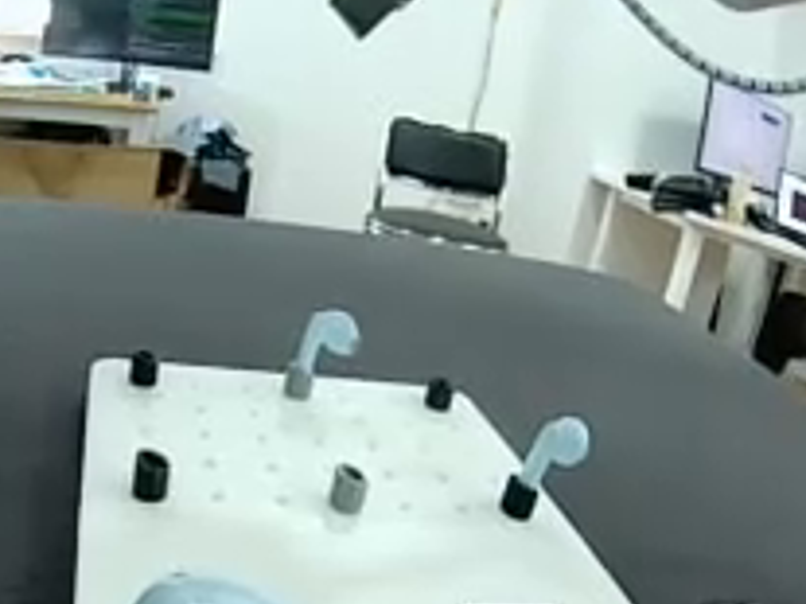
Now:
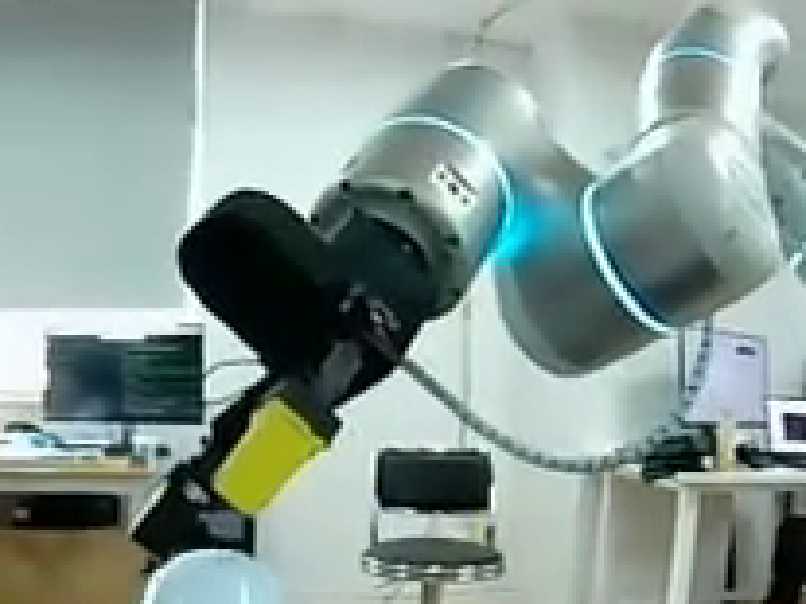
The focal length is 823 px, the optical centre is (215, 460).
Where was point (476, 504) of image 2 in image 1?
[487, 189]
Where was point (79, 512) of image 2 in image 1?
[81, 134]
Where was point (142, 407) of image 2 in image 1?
[146, 48]
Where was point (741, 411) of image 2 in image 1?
[757, 174]
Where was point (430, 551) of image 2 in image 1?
[434, 224]
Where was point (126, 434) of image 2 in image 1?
[128, 72]
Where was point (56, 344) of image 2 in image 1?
out of view
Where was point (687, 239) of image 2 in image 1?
out of view
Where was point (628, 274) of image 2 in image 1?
out of view
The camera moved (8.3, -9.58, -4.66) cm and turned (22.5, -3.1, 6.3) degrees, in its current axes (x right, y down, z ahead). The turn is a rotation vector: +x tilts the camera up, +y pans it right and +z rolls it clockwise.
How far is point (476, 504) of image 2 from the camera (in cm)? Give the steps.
Match in image 1: (487, 189)
Lens distortion: too large to triangulate
Depth by eye ≈ 205.0 cm
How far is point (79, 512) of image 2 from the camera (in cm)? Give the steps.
Match in image 1: (81, 134)
Lens distortion: too large to triangulate
Depth by eye ≈ 241.5 cm
